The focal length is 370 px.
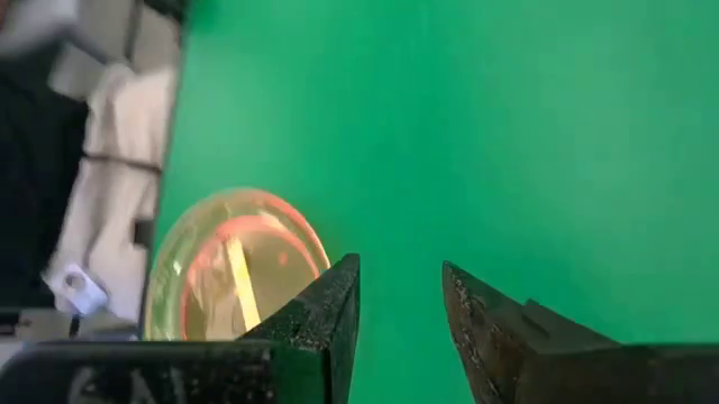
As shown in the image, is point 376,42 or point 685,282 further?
point 376,42

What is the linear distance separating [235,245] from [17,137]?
16.81 inches

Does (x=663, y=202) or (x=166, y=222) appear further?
(x=166, y=222)

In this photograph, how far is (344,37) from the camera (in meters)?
0.248

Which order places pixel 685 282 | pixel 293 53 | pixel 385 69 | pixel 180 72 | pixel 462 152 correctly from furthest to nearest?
1. pixel 180 72
2. pixel 293 53
3. pixel 385 69
4. pixel 462 152
5. pixel 685 282

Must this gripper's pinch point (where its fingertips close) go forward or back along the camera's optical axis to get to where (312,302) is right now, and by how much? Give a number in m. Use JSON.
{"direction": "back", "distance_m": 0.035}

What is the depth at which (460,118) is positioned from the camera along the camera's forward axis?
20.2cm

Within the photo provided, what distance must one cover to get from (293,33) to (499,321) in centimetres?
26.2

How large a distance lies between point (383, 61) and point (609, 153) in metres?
0.137

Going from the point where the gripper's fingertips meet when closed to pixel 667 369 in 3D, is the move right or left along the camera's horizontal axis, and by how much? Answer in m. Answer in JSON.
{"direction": "right", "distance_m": 0.019}

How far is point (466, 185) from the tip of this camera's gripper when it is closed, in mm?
101

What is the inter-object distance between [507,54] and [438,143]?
59 millimetres

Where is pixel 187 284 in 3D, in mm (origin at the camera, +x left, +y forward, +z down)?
(133, 276, 61)

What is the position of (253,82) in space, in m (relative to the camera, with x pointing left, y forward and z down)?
(0.084, 0.280, -0.094)

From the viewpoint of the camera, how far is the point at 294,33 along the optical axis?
10.59 inches

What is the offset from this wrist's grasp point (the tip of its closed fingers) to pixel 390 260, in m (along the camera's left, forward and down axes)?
(-0.006, 0.097, 0.014)

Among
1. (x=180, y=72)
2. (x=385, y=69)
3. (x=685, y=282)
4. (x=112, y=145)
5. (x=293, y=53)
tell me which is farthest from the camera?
(x=112, y=145)

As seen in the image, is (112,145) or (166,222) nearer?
(166,222)

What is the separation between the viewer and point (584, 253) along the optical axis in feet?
0.540

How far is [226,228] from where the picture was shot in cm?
26.7

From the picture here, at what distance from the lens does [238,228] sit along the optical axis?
0.262 m

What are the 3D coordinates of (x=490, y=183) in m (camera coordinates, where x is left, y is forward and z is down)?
(-0.067, 0.189, -0.011)

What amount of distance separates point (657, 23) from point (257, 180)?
0.242 metres

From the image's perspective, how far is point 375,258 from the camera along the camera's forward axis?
0.690 feet

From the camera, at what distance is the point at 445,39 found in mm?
214

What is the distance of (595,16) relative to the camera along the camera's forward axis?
18.1 cm

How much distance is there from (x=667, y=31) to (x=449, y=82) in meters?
0.100
